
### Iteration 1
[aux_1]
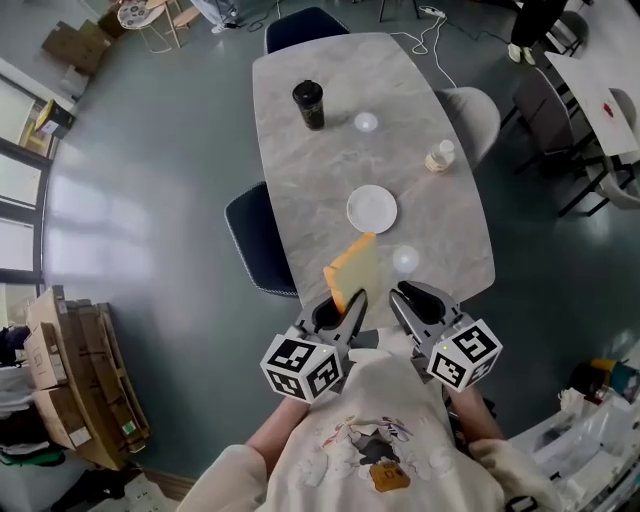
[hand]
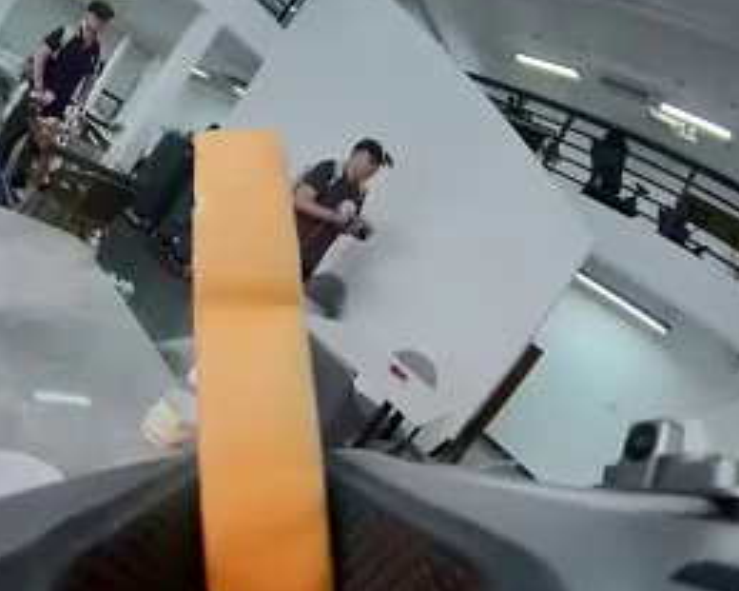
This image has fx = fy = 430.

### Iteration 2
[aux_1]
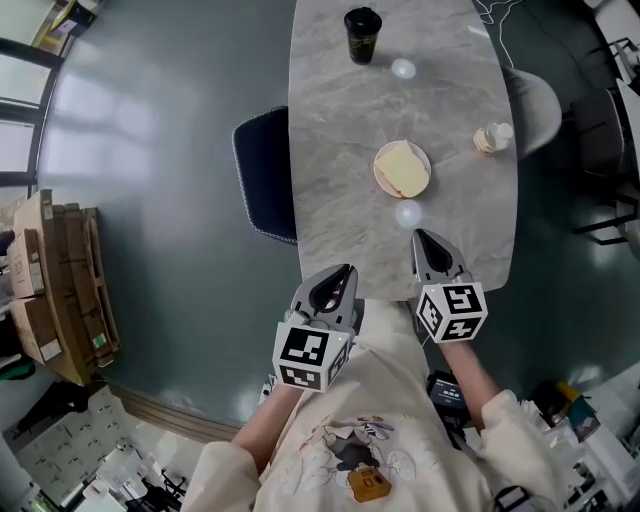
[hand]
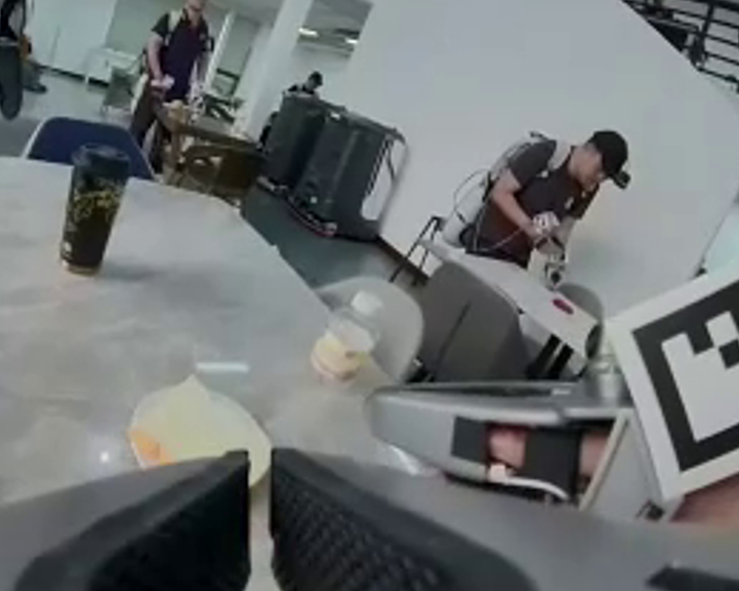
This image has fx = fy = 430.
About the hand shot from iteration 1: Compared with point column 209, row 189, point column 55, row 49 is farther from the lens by 1.85 m.
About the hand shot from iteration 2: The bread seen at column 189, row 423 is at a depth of 0.43 m.
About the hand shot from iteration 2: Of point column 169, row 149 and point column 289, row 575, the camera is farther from point column 169, row 149.
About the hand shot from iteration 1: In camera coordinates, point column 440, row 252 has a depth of 3.12 m.
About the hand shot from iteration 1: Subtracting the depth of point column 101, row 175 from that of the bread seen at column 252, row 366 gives -1.85 m.
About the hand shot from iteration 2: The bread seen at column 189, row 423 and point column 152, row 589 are 0.40 m apart.
